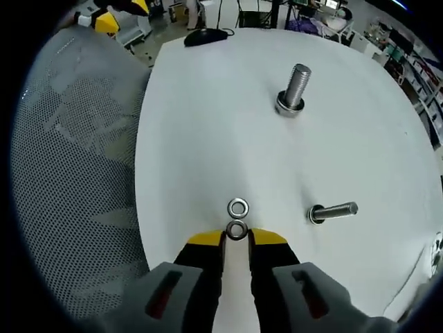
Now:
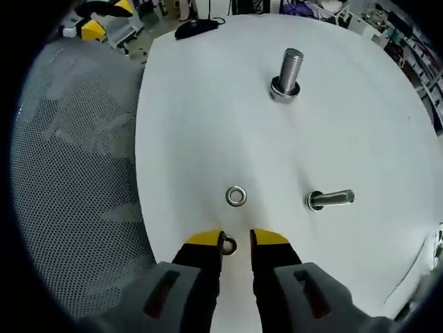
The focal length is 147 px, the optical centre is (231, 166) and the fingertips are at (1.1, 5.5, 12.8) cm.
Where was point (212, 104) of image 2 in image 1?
[217, 114]
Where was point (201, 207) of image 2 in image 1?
[200, 217]
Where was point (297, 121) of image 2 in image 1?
[301, 136]
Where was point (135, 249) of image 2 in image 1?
[126, 254]
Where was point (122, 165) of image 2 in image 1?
[119, 169]
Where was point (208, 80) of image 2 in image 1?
[214, 90]
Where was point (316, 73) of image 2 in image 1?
[320, 89]
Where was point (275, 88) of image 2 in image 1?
[280, 102]
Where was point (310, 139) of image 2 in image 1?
[312, 153]
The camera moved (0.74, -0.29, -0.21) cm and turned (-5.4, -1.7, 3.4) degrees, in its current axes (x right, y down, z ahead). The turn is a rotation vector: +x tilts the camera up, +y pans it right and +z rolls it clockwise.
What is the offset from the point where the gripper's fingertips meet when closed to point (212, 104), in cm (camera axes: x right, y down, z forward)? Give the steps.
In image 1: (217, 114)
Lens distortion: small
With the camera's turn undone = (217, 114) rotated by (5.4, 1.7, -3.4) degrees = (217, 99)
Parallax in x = 217 - 212 = 5 px, too small to triangulate
Estimated depth ≈ 16.7 cm
Right of the camera ≈ -2.4 cm
Down from the camera ≈ -7.5 cm
From the fingertips = (right, down, depth) - fingertips = (-2.4, -7.5, 16.7) - (1.1, 5.5, 12.8) = (-3.5, -13.0, 3.9) cm
Would closing now pinch that exact spot? no
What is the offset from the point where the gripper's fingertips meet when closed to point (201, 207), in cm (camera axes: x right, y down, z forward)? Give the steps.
In image 1: (200, 217)
Lens distortion: small
With the camera's turn undone = (200, 217) rotated by (5.4, 1.7, -3.4) degrees = (208, 203)
Parallax in x = 208 - 201 = 7 px, too small to triangulate
Estimated depth ≈ 13.5 cm
Right of the camera ≈ -2.9 cm
Down from the camera ≈ 4.0 cm
From the fingertips = (right, down, depth) - fingertips = (-2.9, 4.0, 13.5) - (1.1, 5.5, 12.8) = (-4.0, -1.5, 0.7) cm
Would closing now pinch that exact spot? maybe
